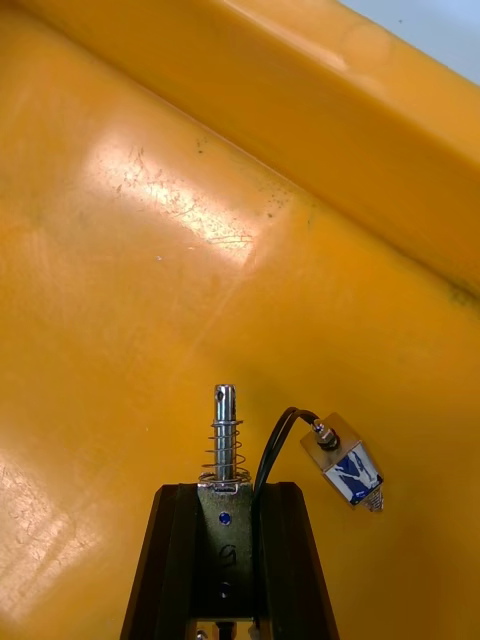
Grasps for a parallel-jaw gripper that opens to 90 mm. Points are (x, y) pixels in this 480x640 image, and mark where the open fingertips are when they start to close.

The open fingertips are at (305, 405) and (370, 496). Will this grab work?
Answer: No

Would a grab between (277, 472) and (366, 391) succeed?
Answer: Yes

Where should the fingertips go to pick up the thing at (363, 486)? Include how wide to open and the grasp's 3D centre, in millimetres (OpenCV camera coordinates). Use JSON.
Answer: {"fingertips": [[298, 488], [377, 412]], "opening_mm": 42, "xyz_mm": [40, 53, 148]}

